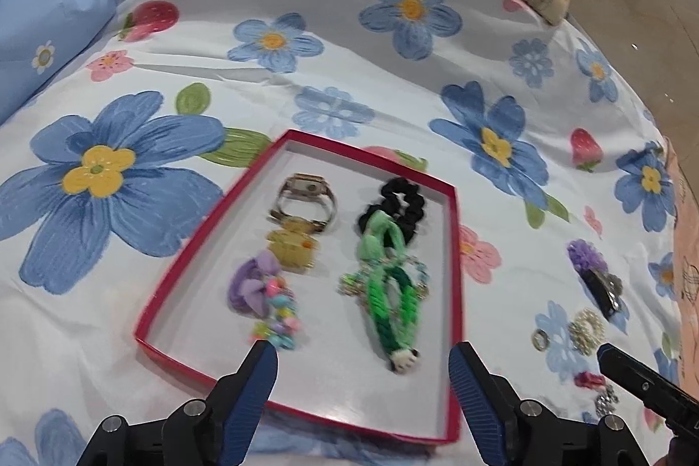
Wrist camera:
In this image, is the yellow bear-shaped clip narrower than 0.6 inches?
no
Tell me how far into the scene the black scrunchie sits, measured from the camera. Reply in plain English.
Maybe 12.0 inches.
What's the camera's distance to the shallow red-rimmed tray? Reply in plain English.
Somewhere near 7.9 inches.
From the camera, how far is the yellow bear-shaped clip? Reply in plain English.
I'd say 9.1 inches.
